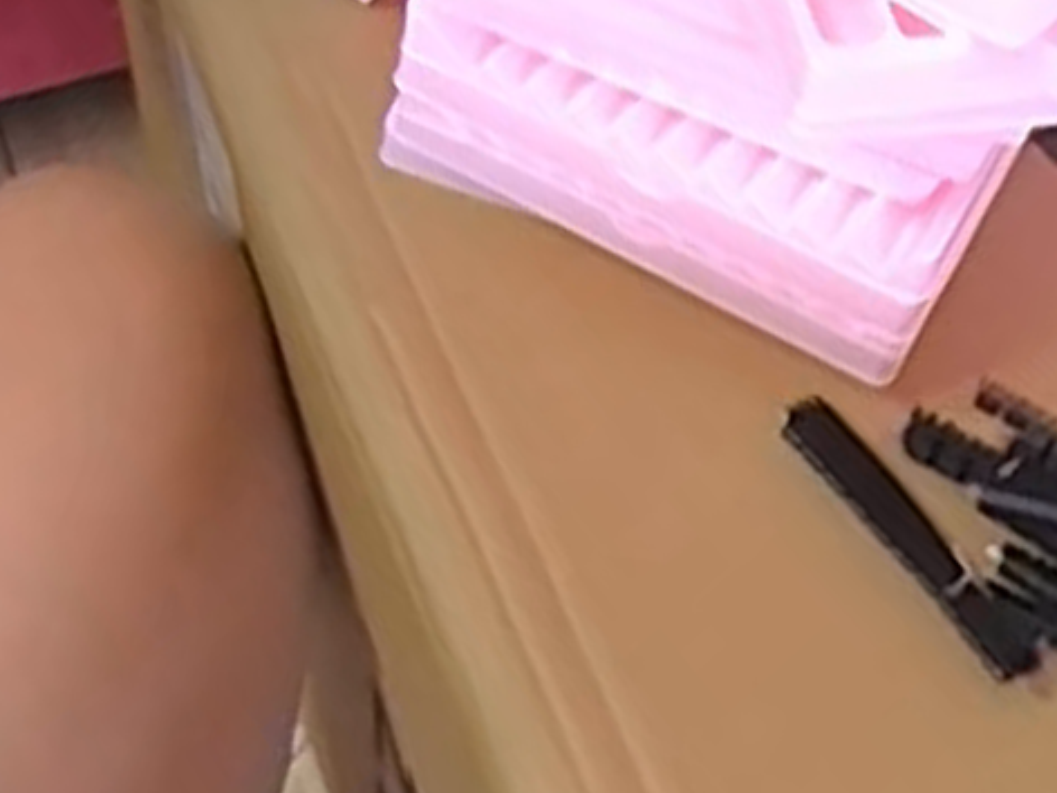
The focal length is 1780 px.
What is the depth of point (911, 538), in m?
0.412
